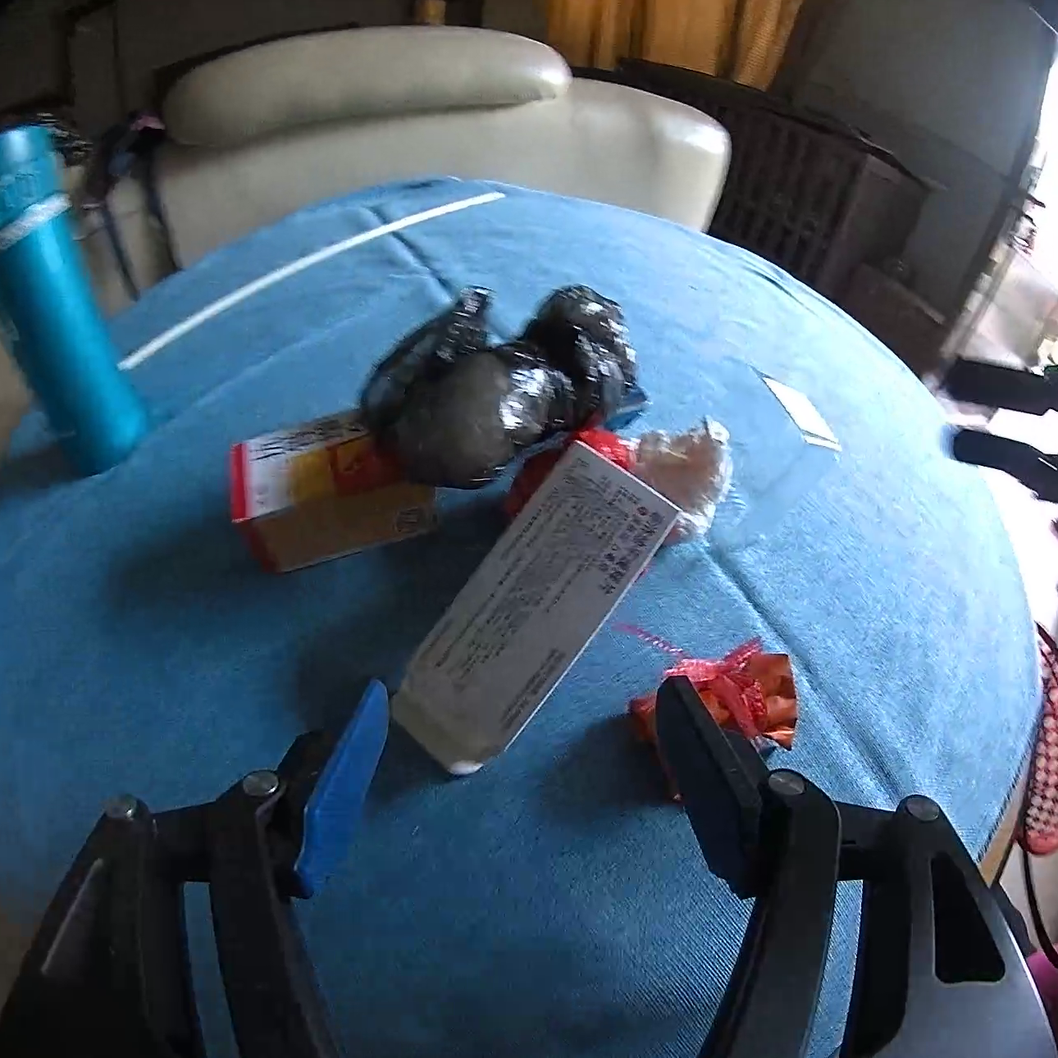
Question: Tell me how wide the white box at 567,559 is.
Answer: 0.042 m

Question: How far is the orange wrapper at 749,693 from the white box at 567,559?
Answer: 0.085 m

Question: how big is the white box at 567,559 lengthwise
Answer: 0.114 m

